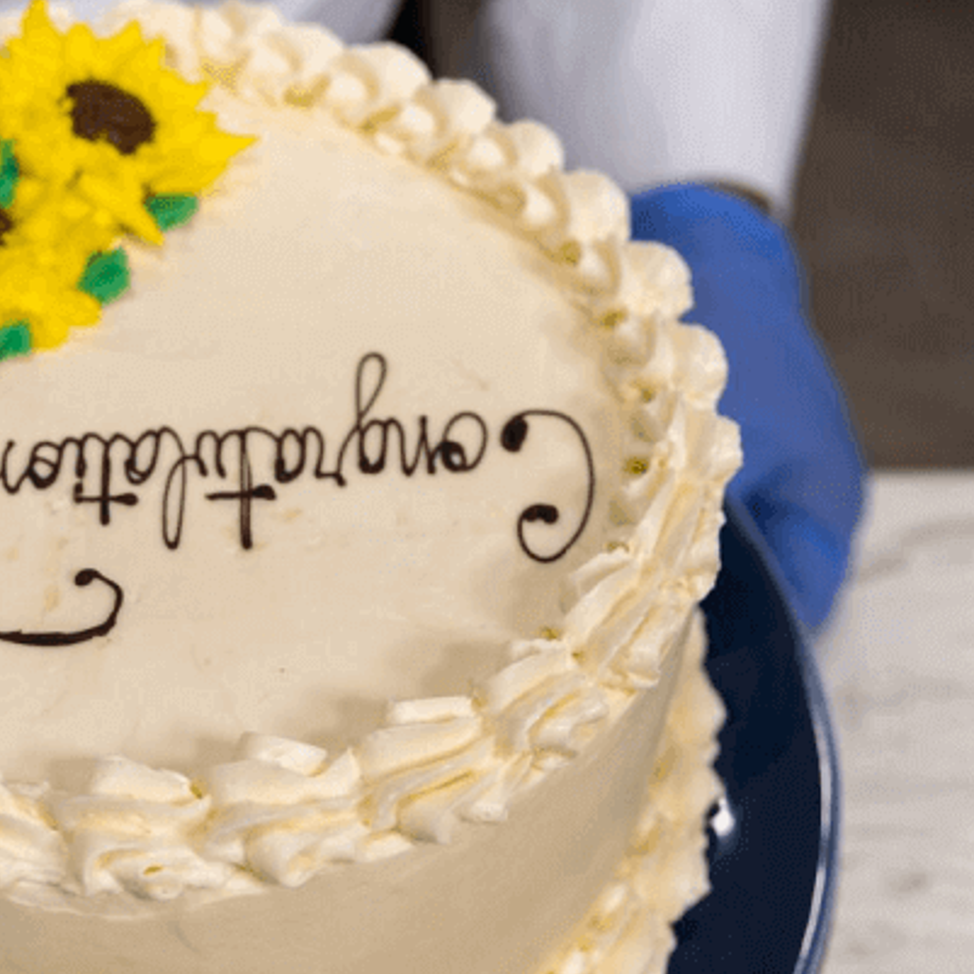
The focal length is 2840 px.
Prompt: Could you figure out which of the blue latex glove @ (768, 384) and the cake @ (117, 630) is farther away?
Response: blue latex glove

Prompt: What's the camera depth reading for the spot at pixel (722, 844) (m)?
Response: 0.586

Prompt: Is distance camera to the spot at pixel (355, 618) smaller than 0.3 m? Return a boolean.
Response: false

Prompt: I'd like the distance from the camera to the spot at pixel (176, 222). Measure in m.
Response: 0.573

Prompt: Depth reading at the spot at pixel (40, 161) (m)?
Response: 0.563

